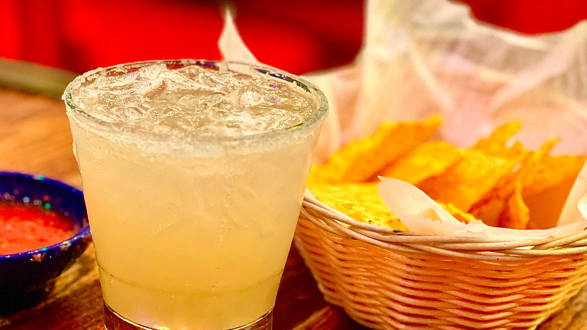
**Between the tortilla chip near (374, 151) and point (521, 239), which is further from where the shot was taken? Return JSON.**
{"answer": "tortilla chip near (374, 151)"}

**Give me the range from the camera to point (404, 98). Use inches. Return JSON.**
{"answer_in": 25.8}

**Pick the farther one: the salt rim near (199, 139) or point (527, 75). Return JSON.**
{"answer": "point (527, 75)"}

